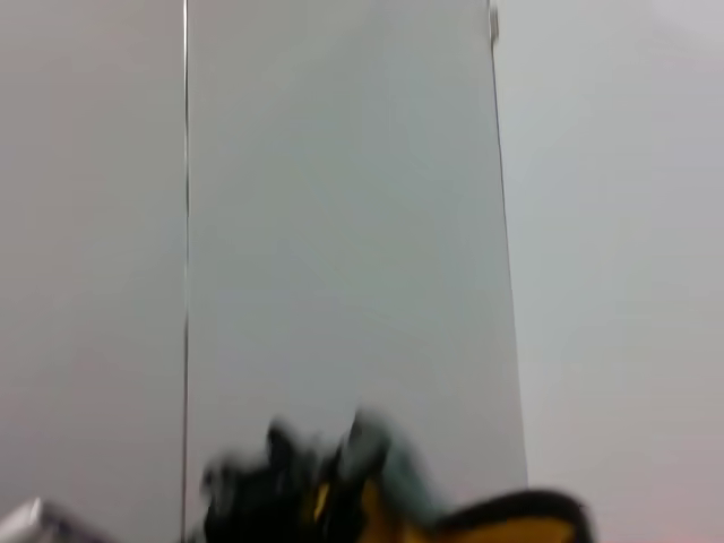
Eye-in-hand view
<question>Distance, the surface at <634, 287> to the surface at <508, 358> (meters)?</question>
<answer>0.193</answer>
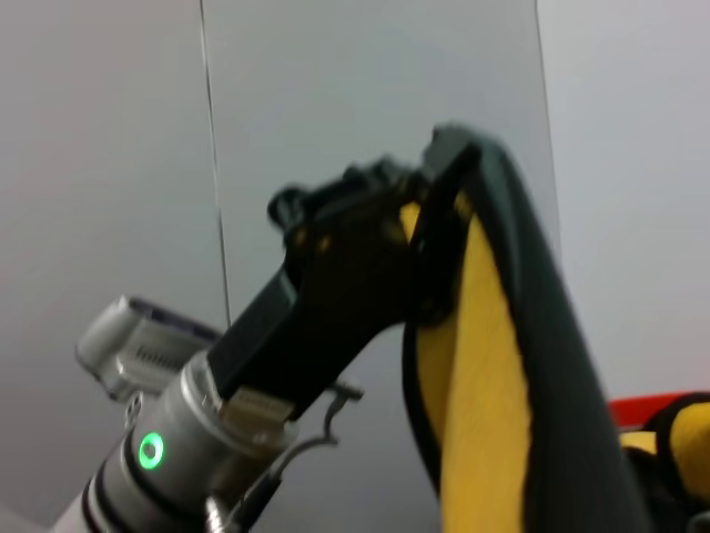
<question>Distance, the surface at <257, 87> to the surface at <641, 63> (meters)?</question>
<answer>0.348</answer>
